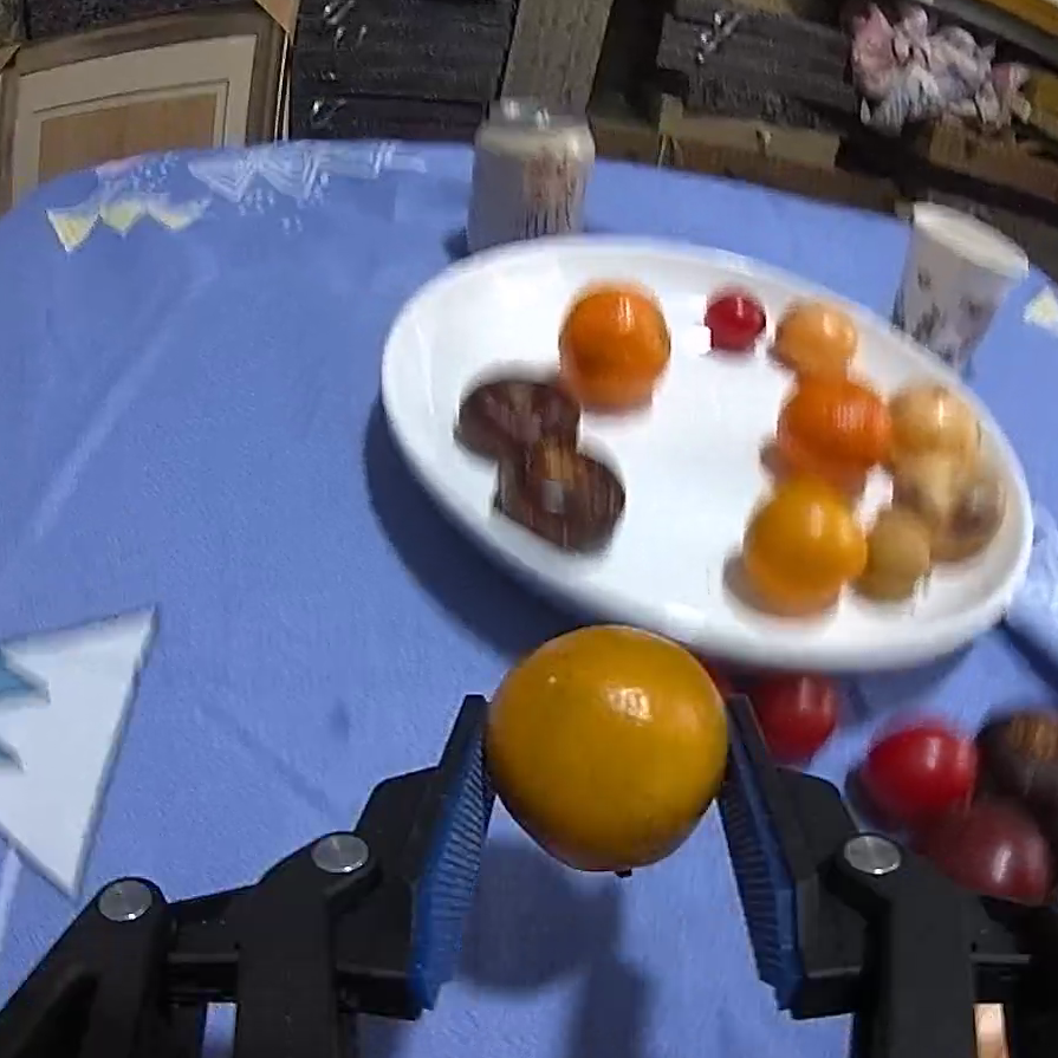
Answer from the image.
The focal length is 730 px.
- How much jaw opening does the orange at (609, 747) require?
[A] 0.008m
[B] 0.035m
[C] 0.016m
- [B]
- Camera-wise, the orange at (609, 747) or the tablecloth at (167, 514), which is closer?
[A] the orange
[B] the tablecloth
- [A]
